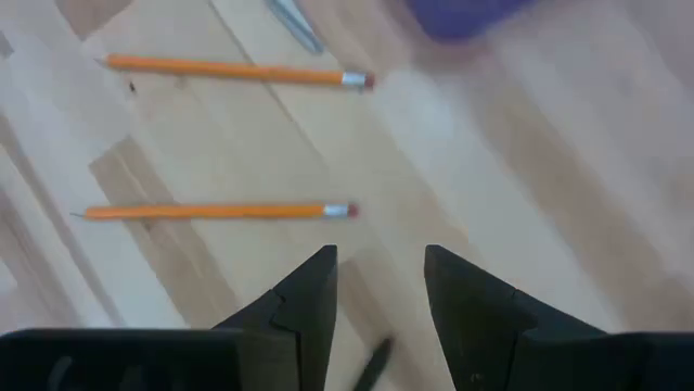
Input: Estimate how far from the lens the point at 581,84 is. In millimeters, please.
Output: approx. 208mm
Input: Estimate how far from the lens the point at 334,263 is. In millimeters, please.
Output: approx. 95mm
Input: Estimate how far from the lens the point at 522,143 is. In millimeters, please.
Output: approx. 210mm
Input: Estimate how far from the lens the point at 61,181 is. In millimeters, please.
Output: approx. 239mm
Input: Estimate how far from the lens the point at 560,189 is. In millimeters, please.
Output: approx. 207mm
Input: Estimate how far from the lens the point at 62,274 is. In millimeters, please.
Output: approx. 236mm
